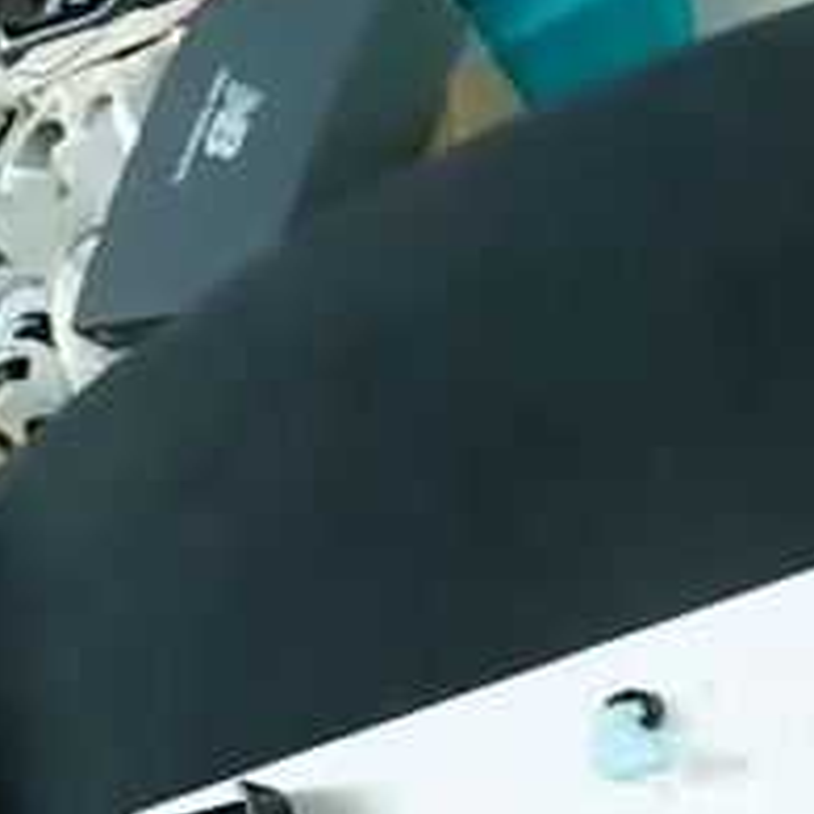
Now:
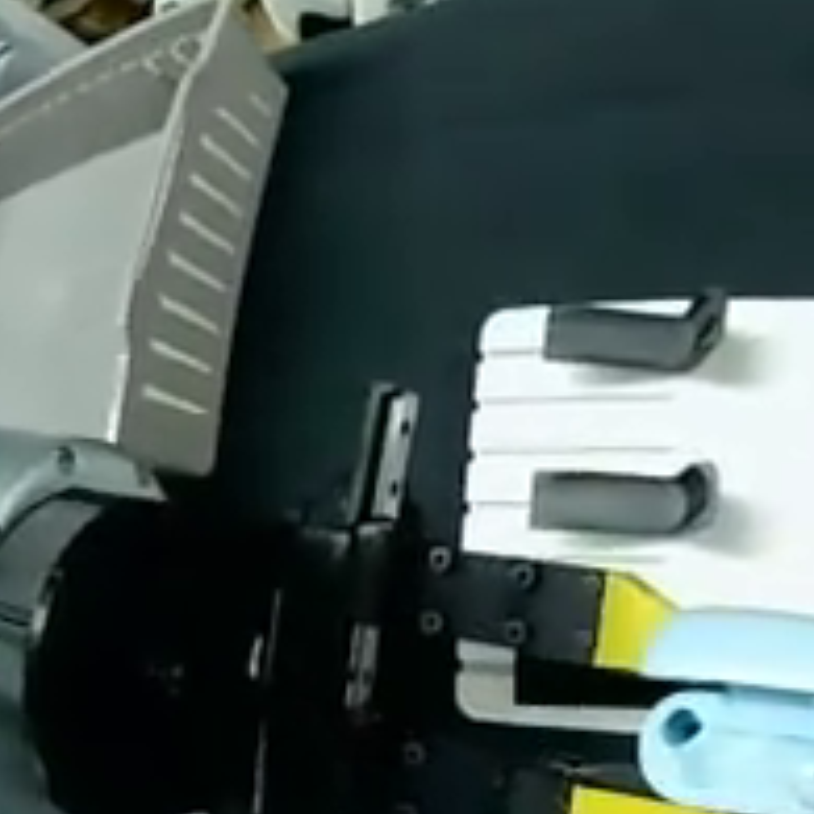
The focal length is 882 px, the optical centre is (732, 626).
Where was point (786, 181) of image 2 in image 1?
[342, 556]
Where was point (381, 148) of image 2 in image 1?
[20, 629]
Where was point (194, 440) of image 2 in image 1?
out of view
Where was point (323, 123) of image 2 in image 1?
out of view
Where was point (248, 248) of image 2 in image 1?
out of view
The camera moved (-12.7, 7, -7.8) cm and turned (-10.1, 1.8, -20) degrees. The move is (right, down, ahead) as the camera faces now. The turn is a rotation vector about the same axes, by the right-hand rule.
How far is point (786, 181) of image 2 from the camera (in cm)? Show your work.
In image 1: (342, 556)
Lens distortion: too large to triangulate
Depth ≈ 31.4 cm
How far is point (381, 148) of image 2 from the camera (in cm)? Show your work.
In image 1: (20, 629)
Lens distortion: too large to triangulate
Depth ≈ 34.5 cm
